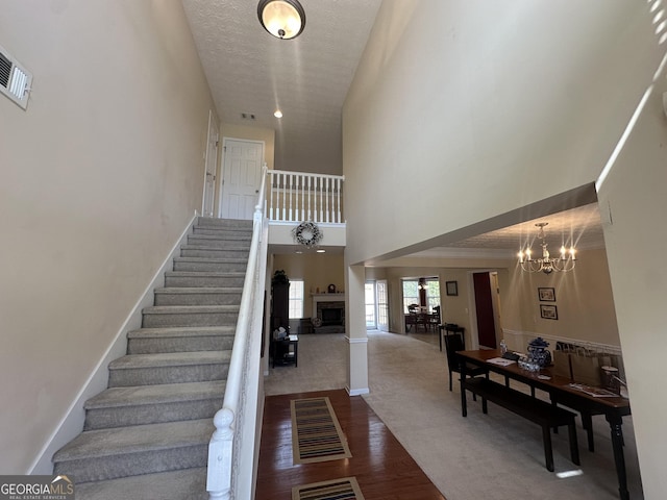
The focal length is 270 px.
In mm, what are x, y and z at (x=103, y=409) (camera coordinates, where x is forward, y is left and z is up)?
(1741, 1504, -1047)

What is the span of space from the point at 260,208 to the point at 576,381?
3.92 m

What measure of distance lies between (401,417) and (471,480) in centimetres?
126

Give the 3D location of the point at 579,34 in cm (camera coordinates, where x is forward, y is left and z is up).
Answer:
(112, -104, 91)

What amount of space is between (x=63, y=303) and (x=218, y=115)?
503cm

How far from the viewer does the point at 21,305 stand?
1.31 m

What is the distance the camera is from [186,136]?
3.69 metres

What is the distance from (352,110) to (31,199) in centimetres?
435

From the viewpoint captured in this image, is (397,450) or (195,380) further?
(397,450)

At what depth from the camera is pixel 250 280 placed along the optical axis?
5.88 feet

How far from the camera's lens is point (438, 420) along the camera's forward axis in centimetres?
349

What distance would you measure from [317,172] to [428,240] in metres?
6.41

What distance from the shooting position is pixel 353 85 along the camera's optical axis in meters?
4.64

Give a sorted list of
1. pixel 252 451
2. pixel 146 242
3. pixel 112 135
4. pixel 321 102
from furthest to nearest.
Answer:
pixel 321 102, pixel 146 242, pixel 112 135, pixel 252 451

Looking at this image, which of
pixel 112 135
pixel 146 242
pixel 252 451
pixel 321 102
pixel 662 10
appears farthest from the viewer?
pixel 321 102

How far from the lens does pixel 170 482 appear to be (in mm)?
1459

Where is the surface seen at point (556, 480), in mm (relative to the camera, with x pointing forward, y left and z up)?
(2367, -1980, -2054)

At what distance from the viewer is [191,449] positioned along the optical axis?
157cm

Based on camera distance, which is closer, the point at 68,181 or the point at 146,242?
the point at 68,181

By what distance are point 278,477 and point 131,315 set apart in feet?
6.54

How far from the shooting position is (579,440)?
3016 millimetres

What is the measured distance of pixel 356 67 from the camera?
14.5ft
